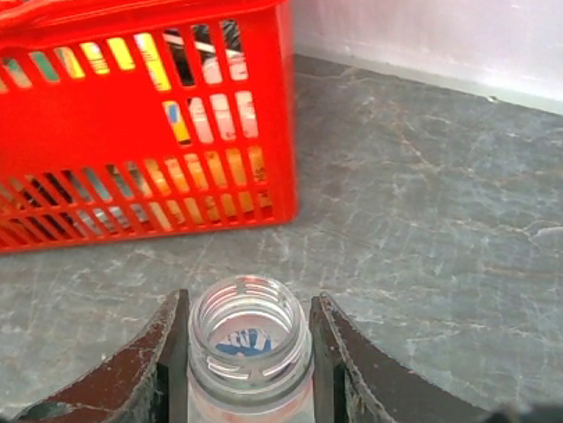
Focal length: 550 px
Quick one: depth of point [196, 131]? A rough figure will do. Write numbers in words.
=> Thirty-five centimetres.
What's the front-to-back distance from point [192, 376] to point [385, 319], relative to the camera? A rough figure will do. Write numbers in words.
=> Twenty-five centimetres.
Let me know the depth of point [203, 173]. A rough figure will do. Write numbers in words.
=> Forty centimetres.
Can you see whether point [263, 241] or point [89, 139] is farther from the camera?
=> Point [263, 241].
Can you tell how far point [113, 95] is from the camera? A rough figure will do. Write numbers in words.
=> Thirty-two centimetres.
